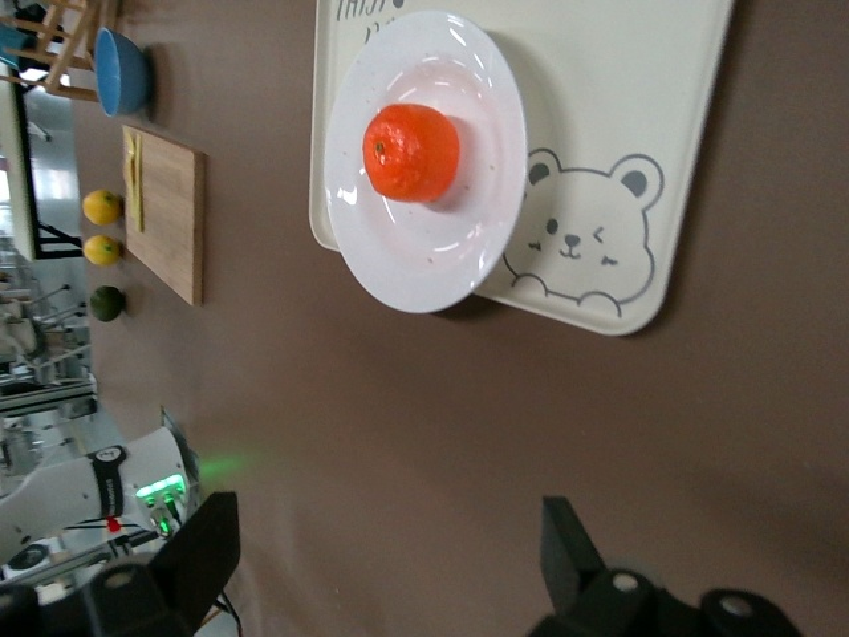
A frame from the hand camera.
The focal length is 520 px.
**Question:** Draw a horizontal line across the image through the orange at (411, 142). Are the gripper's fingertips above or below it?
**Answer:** below

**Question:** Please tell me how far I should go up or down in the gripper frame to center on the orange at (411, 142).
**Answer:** up by 16.2 cm

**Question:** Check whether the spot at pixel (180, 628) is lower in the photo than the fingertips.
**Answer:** yes

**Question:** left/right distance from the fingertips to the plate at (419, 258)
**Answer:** right by 0.7 cm

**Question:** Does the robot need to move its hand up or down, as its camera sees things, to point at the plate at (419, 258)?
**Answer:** up

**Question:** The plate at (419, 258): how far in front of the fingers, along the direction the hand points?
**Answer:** 29.5 cm

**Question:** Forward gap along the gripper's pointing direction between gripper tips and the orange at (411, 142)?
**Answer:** 22.1 cm

